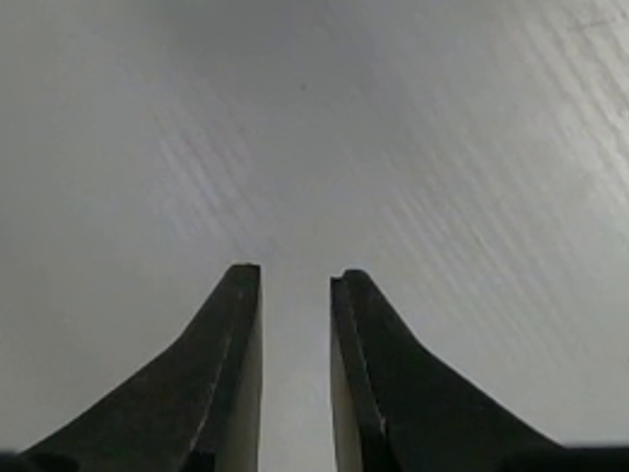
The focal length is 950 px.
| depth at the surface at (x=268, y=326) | 27 cm |
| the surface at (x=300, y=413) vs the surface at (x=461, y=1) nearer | The surface at (x=461, y=1) |
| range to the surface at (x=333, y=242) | 26 cm |
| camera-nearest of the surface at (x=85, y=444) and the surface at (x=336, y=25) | The surface at (x=85, y=444) |
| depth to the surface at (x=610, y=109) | 24 cm |
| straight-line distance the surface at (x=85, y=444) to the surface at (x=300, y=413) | 20 cm |
